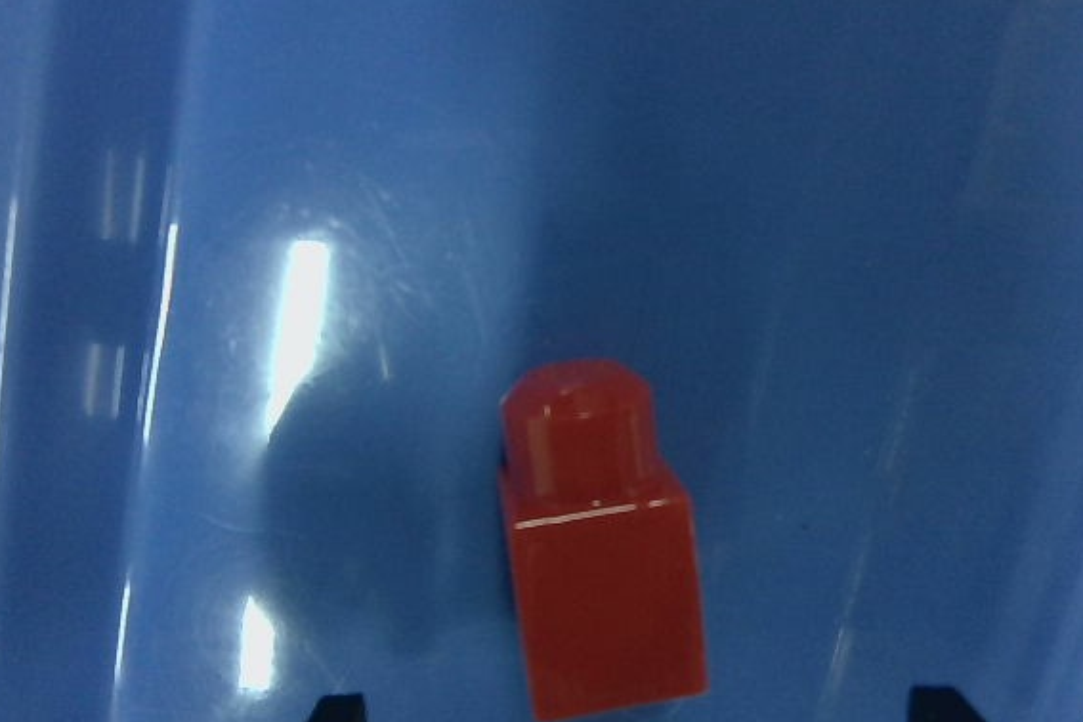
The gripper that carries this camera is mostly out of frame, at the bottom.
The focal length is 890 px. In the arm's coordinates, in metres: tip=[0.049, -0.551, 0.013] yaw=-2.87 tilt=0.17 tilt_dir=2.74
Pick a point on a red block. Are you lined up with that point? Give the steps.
Red block: pixel (598, 512)
Going straight down, the gripper lands at: (608, 647)
Error right in the picture ≈ -0.006 m
Error up in the picture ≈ 0.040 m
Picture right, in the arm's axes = (cos(yaw), sin(yaw)) = (cos(-2.87), sin(-2.87)) = (-0.963, -0.268)
Picture up, in the arm's axes = (-sin(yaw), cos(yaw)) = (0.268, -0.963)
Move = error right × picture right + error up × picture up = -0.006 × (-0.963, -0.268) + 0.040 × (0.268, -0.963) = (0.016, -0.037) m
Goal = tip + move = (0.049, -0.551) + (0.016, -0.037) = (0.065, -0.588) m
Length of the move = √(0.016² + (-0.037)²) = 0.040 m
Lined up (within 0.02 m)? 0.040 ≥ 0.02, so no
